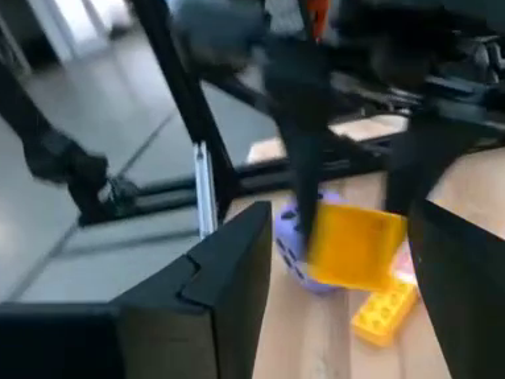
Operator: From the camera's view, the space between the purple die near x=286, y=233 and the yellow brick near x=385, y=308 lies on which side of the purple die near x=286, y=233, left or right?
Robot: right
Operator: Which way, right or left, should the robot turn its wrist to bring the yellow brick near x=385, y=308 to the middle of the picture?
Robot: right
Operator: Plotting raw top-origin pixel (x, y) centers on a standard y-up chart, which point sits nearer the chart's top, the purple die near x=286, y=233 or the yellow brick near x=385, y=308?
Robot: the yellow brick
